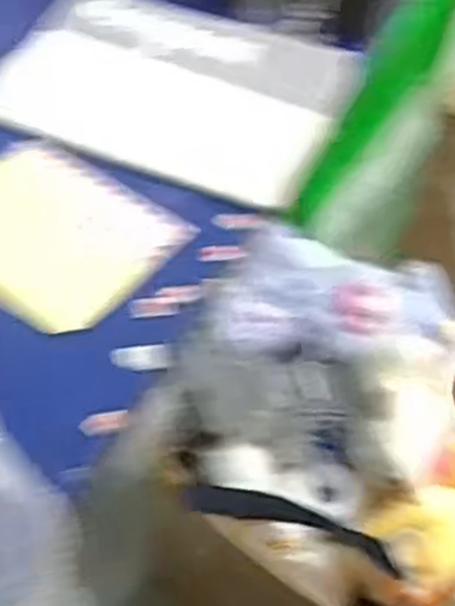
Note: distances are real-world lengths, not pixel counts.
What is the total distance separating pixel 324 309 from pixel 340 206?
50.4 cm

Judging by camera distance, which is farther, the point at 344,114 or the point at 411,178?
the point at 411,178

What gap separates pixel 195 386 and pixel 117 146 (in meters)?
0.27

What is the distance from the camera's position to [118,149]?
0.53 m

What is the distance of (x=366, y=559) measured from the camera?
27.20 inches

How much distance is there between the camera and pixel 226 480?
0.73m

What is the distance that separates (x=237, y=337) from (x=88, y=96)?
0.27 m

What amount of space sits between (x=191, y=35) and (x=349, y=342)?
30.8cm

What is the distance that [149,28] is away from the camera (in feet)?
1.94

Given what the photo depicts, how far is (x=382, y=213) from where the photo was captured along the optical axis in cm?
121.6

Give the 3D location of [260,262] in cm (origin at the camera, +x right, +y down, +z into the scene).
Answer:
(2.9, -3.6, 77.7)

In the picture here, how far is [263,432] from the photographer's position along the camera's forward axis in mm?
728

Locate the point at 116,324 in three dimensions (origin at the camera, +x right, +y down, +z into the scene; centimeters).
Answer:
(-5.8, 1.1, 44.8)

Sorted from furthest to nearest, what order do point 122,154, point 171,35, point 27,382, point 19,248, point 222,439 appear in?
point 222,439, point 171,35, point 122,154, point 19,248, point 27,382

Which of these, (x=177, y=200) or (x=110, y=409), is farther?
(x=177, y=200)

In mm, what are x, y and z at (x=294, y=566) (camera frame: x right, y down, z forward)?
(53, 212, 709)

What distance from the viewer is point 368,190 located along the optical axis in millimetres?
1231

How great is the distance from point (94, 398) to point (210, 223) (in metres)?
0.13

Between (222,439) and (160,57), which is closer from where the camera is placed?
(160,57)

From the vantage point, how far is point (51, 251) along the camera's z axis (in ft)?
1.54

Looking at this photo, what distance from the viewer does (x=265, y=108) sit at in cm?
55.3

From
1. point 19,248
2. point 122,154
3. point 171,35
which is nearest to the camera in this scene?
point 19,248

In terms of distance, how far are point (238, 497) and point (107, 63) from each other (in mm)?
352
